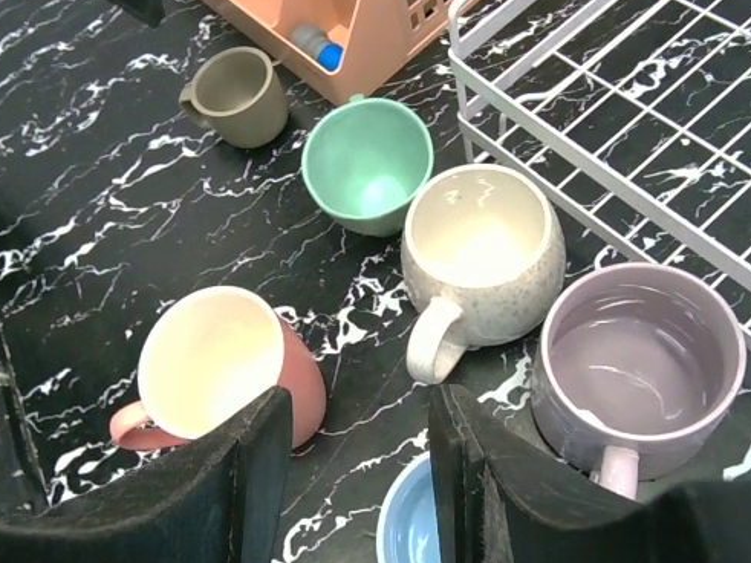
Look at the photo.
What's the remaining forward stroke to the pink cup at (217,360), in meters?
0.126 meters
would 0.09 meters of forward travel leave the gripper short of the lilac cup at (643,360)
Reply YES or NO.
YES
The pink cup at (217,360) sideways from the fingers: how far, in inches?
3.6 inches left
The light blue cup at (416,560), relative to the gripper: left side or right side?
Right
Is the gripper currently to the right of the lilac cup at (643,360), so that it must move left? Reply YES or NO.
NO
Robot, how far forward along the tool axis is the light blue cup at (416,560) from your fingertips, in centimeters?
1.6 centimeters
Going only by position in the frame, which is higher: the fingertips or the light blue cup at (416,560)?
The fingertips
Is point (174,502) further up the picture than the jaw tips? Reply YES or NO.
NO
